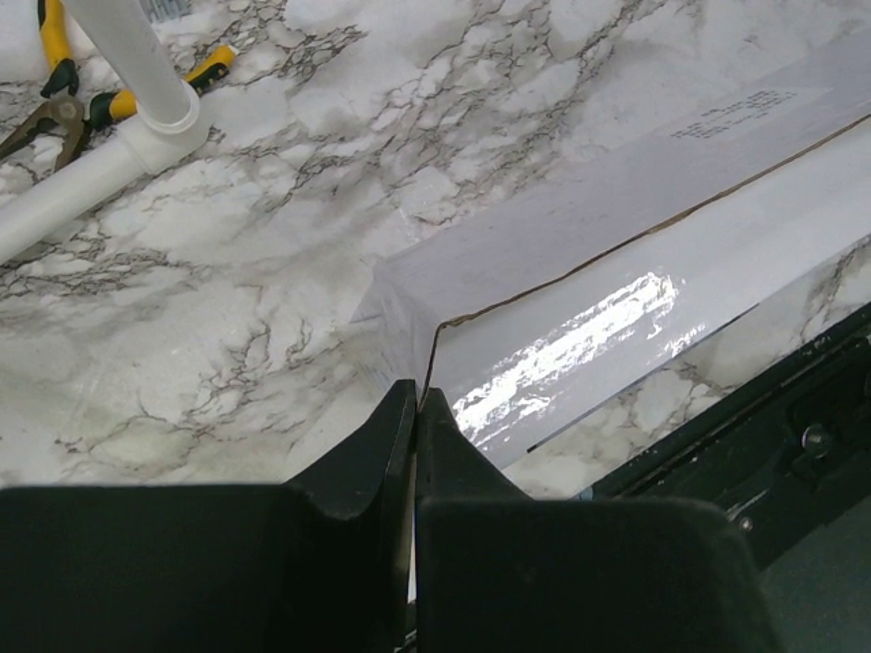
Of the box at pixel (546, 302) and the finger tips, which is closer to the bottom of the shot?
the finger tips

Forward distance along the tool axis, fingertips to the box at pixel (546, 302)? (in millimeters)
roughly 43 millimeters

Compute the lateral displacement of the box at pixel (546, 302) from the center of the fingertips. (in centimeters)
4.3 centimeters right

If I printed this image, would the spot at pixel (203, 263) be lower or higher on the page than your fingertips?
higher

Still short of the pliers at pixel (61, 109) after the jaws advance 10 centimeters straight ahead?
yep

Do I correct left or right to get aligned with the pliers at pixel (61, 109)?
left

